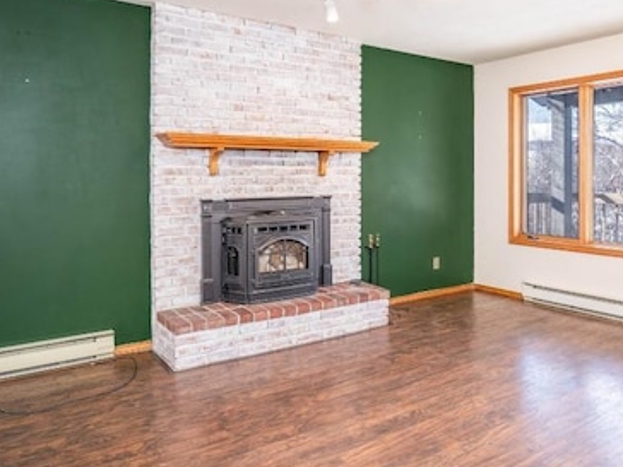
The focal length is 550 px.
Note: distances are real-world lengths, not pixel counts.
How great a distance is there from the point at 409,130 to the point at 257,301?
8.13ft

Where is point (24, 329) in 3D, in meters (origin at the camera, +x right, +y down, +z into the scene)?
(-1.88, 0.64, 4.12)

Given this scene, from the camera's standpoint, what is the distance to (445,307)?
214 inches

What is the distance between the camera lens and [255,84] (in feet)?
15.5

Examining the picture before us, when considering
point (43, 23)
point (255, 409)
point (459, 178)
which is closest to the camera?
point (255, 409)

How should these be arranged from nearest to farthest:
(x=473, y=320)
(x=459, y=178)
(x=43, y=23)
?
(x=43, y=23) < (x=473, y=320) < (x=459, y=178)

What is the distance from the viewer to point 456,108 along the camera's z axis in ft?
19.6

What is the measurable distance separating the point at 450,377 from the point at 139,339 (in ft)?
7.81

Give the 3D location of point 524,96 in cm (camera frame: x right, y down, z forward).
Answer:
(232, -149, 564)

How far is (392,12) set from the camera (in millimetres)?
4227

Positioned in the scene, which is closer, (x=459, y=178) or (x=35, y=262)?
(x=35, y=262)

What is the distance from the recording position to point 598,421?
9.00 ft

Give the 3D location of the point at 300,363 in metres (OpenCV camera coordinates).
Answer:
(-0.05, 0.92, 3.98)

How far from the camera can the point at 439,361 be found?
3831 millimetres

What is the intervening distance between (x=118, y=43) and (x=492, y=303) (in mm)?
4068

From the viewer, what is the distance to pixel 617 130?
473 cm

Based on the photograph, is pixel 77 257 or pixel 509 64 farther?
pixel 509 64

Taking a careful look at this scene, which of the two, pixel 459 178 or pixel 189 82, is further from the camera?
pixel 459 178

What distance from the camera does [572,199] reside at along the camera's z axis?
519 cm

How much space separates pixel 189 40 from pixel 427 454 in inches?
137

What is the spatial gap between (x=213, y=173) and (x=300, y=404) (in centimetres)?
209

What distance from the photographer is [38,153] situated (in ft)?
13.4

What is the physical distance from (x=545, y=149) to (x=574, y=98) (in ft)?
2.04
